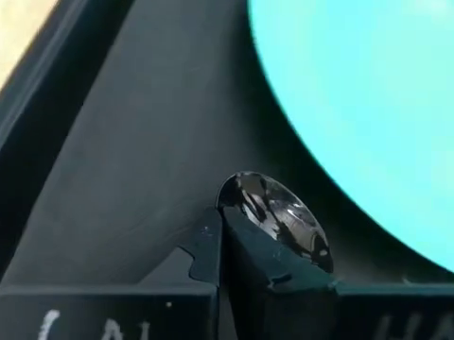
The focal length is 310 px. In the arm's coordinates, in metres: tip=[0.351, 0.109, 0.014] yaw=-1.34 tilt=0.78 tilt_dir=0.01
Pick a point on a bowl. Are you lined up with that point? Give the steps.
Bowl: at (274, 216)
Going straight down, the gripper lands at: (209, 234)
Error right in the picture ≈ 0.025 m
Error up in the picture ≈ 0.006 m
Picture right, in the arm's axes = (cos(yaw), sin(yaw)) = (cos(-1.34), sin(-1.34)) = (0.229, -0.973)
Picture up, in the arm's axes = (-sin(yaw), cos(yaw)) = (0.973, 0.229)
Move = error right * picture right + error up * picture up = 0.025 * (0.229, -0.973) + 0.006 * (0.973, 0.229) = (0.012, -0.023) m
Goal = tip + move = (0.351, 0.109) + (0.012, -0.023) = (0.363, 0.086) m
Distance to move = sqrt(0.012^2 + (-0.023)^2) = 0.026 m
Lined up (within 0.02 m)? 0.026 >= 0.02, so no
